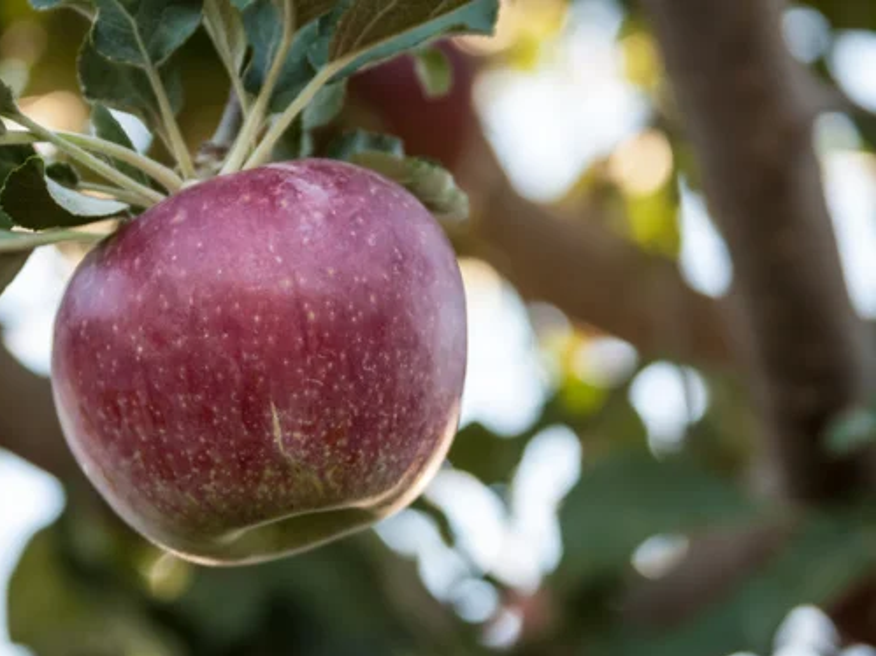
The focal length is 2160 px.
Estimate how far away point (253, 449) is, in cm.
40.7
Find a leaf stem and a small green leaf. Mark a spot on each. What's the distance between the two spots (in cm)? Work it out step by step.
Leaf stem: pixel (88, 158), depth ≈ 40.9 cm
Small green leaf: pixel (50, 200), depth ≈ 40.3 cm
Offset across the image ≈ 1.1 cm
Depth offset = 40.9 − 40.3 = 0.6 cm
Distance = √(offset across the image² + depth offset²) = √(1.1² + 0.6²) = 1.3 cm
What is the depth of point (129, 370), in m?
0.410
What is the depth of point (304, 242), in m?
0.408
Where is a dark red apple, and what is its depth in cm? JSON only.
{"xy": [264, 360], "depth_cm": 40.4}
